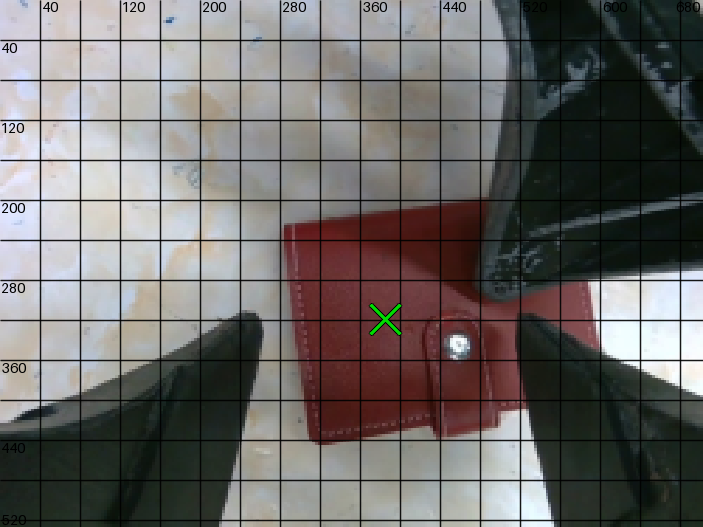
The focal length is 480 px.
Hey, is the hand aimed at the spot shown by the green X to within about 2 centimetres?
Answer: yes
